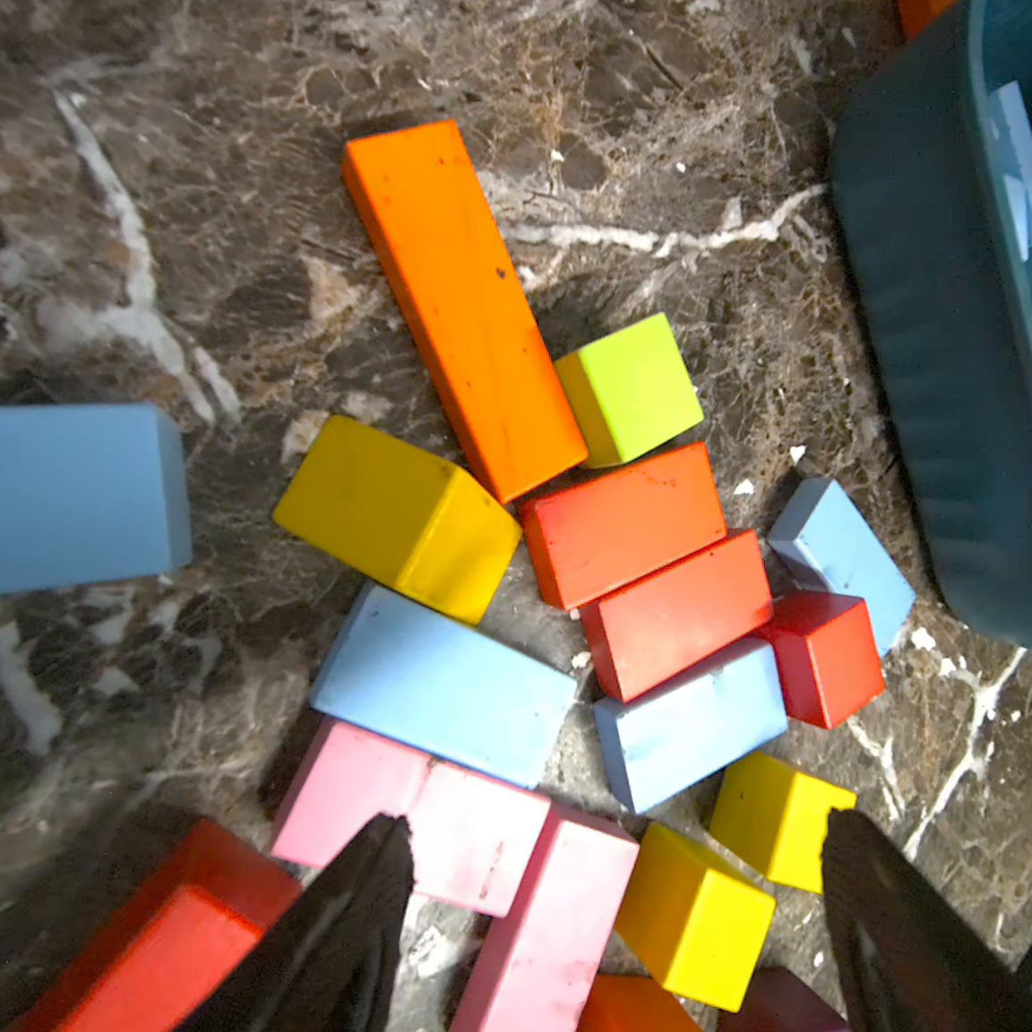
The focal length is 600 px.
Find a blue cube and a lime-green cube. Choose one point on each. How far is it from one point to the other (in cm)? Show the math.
Blue cube: pixel (822, 539), depth ≈ 20.7 cm
Lime-green cube: pixel (625, 374), depth ≈ 15.6 cm
Difference across the image ≈ 8.2 cm
Depth difference = 20.7 − 15.6 = 5.1 cm
Straight-line distance = √(difference across the image² + depth difference²) = √(8.2² + 5.1²) = 9.7 cm
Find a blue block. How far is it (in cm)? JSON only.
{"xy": [58, 483], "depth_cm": 10.4}
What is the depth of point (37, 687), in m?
0.124
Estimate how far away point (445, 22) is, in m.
0.167
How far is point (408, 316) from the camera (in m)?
0.154
